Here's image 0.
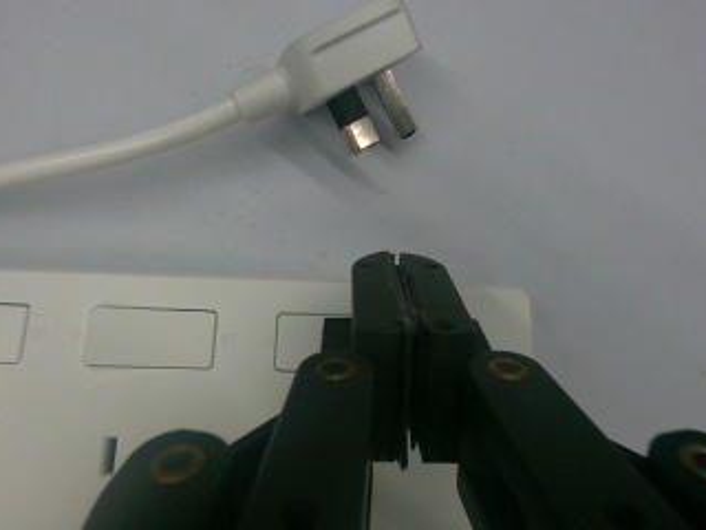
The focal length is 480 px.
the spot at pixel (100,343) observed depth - 11 cm.
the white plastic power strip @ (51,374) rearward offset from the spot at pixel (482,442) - 4 cm.
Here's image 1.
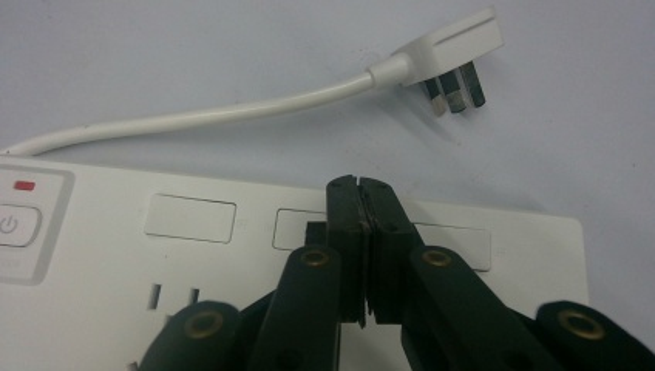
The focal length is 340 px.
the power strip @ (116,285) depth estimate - 11 cm.
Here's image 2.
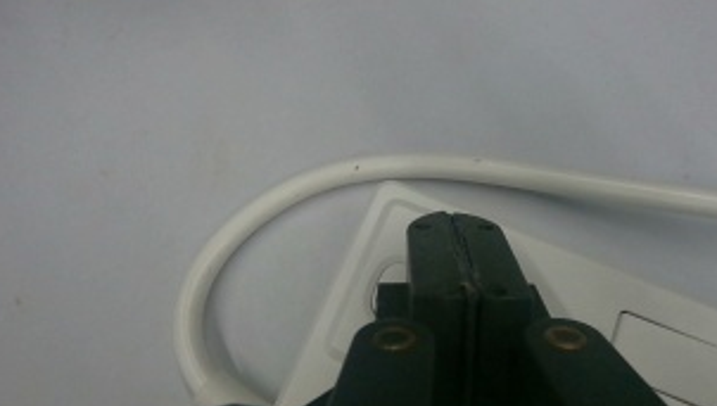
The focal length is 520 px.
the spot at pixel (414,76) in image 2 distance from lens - 16 cm.
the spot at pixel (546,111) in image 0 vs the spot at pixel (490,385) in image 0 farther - The spot at pixel (546,111) in image 0.
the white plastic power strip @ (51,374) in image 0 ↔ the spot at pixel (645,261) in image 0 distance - 17 cm.
